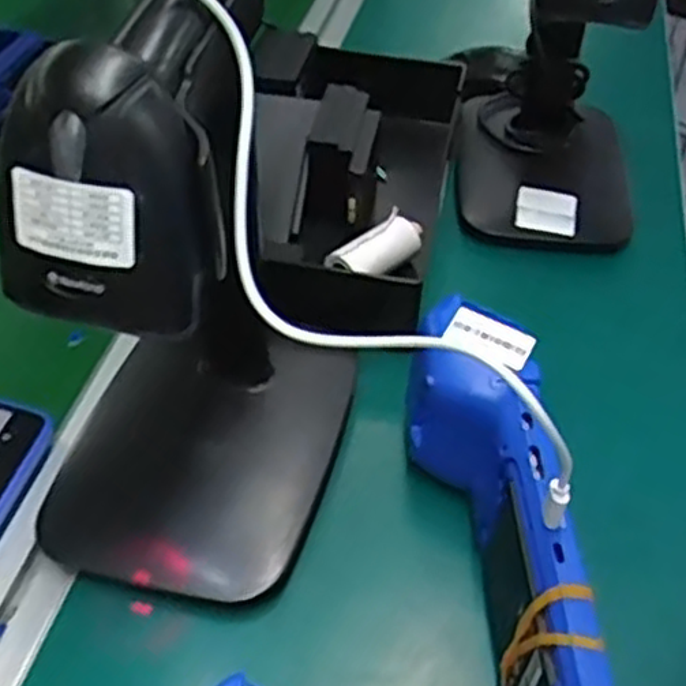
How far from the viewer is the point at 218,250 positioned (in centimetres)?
29.5

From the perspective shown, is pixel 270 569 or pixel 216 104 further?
pixel 270 569

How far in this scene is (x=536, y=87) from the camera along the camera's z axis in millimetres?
625

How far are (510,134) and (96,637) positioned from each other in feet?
1.428

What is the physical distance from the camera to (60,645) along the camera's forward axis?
15.51 inches

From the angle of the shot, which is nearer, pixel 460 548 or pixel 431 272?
pixel 460 548

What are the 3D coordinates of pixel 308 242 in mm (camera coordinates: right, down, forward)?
(-22, -66, 577)

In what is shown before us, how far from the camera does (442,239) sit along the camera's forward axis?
58.2 centimetres

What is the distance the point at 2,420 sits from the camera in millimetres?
455

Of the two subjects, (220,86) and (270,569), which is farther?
(270,569)

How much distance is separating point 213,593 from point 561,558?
0.530 feet

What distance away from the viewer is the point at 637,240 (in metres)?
0.586

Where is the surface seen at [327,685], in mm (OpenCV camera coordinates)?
(-6, 150, 393)

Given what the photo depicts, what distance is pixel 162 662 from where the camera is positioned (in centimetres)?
39.3

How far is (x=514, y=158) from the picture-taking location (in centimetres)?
63.0

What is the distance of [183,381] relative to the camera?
46.0 centimetres

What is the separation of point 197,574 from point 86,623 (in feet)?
0.164

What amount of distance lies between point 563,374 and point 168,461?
0.844ft

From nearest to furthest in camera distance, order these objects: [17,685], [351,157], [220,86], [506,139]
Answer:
[220,86] < [17,685] < [351,157] < [506,139]

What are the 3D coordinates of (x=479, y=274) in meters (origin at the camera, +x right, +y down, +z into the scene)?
(0.091, -0.045, 0.581)

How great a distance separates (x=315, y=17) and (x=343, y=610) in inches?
30.19

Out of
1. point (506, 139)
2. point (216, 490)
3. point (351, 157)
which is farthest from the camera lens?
point (506, 139)

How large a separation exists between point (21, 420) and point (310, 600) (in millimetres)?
172
